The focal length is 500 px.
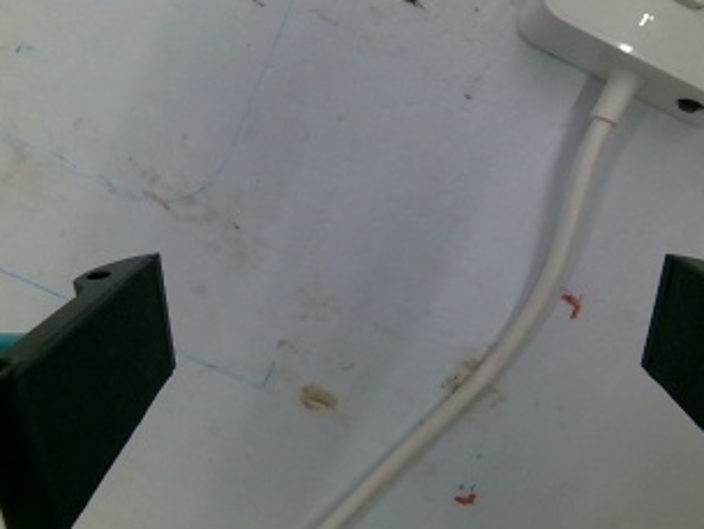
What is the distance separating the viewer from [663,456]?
0.692ft

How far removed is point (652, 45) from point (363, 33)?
99 mm

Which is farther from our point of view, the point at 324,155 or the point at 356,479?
the point at 356,479

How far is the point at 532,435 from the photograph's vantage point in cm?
21.2

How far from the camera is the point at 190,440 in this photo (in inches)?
8.72

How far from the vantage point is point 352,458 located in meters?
0.219

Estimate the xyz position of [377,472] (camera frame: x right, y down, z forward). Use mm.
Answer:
(11, 90, 217)

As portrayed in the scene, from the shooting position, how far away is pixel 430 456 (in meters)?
0.216

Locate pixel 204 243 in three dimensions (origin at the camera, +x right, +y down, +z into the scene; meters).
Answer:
(-0.061, -0.009, 0.208)

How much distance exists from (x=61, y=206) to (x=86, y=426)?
16.6 centimetres

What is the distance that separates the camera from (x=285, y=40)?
193 mm

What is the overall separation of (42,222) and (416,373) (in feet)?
0.552

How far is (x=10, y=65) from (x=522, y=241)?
0.216 m

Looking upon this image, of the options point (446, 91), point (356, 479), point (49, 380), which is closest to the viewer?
point (49, 380)

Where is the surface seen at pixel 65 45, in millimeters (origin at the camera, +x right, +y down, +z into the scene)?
(-112, -86, 198)

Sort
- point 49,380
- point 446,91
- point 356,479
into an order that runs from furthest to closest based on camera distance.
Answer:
point 356,479, point 446,91, point 49,380

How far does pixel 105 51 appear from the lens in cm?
19.8

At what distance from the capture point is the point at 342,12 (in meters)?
0.190

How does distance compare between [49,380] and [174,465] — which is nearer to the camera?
[49,380]

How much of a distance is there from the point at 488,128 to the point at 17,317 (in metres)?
0.212

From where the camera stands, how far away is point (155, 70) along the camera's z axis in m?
0.198

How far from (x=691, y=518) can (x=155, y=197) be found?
26.8 cm
